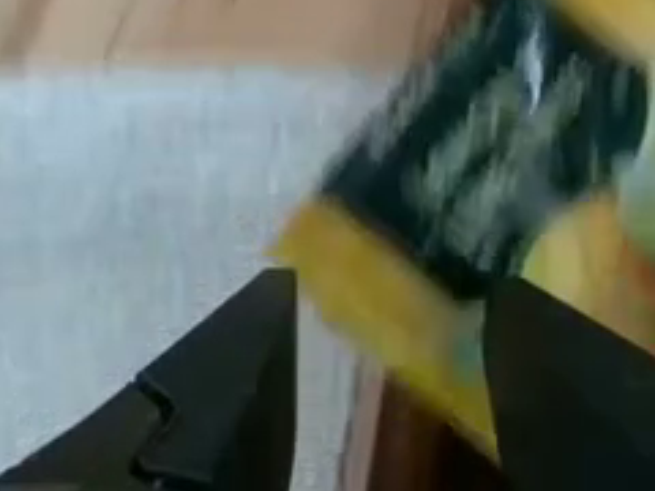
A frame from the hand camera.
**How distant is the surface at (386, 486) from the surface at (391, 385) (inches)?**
0.5 inches

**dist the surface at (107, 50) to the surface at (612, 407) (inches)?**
5.4 inches

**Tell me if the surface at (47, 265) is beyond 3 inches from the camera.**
Yes

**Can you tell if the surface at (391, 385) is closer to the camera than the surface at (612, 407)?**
No

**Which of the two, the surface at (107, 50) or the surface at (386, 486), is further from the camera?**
The surface at (107, 50)

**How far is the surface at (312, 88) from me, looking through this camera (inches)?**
6.9 inches

